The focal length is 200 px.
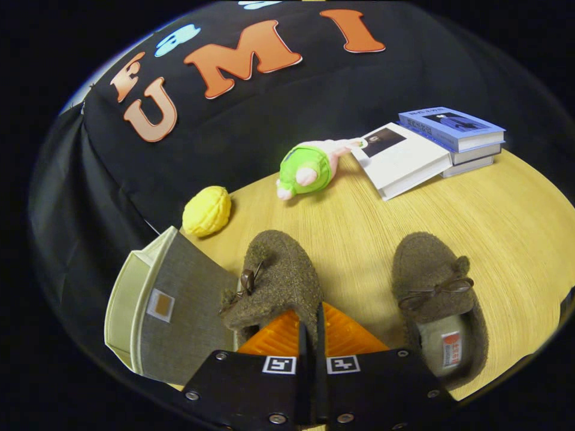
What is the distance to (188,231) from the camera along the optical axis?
520 millimetres

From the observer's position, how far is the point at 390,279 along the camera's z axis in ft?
0.692

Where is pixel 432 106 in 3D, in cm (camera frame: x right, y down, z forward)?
(51.2, -48.2, 46.7)

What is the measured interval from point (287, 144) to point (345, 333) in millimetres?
703

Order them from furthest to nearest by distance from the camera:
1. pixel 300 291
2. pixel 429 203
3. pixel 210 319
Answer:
pixel 429 203 → pixel 210 319 → pixel 300 291

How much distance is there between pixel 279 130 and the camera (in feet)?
2.107

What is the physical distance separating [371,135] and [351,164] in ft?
0.412

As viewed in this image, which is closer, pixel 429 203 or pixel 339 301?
pixel 339 301

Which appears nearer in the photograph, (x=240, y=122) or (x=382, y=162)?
(x=382, y=162)

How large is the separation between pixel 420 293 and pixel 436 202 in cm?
21.7

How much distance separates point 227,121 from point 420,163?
0.642 m

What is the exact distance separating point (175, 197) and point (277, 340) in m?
0.982

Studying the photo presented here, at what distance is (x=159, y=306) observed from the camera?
165 mm

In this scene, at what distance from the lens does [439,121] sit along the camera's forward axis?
0.952ft

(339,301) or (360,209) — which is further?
(360,209)

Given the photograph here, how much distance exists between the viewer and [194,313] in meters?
0.205

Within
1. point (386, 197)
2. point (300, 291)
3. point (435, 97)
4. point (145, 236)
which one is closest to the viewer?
point (300, 291)

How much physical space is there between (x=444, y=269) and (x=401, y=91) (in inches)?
27.47

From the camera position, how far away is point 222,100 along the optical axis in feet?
1.854

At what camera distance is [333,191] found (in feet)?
1.391

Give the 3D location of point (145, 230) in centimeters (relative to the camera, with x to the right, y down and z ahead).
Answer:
(-78.7, 8.2, 86.6)

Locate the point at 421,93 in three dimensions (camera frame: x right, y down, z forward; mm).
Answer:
(455, -522, 445)

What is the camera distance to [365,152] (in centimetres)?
42.0
